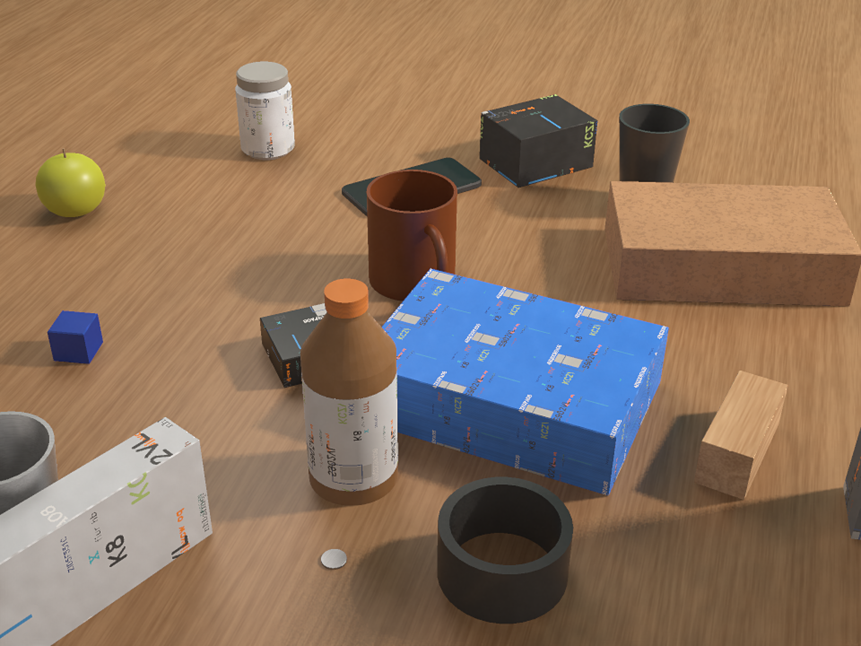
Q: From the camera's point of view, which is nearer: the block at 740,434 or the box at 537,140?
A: The block
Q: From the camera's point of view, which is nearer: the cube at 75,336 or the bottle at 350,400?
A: The bottle
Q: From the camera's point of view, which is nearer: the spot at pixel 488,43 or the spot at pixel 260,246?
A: The spot at pixel 260,246
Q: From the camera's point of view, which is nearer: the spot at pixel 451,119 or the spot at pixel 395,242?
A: The spot at pixel 395,242
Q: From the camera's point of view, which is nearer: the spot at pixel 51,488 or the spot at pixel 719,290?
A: The spot at pixel 51,488
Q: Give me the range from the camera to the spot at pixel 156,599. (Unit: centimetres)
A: About 77.5 centimetres
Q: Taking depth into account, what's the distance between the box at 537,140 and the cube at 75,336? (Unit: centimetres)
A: About 53.8 centimetres
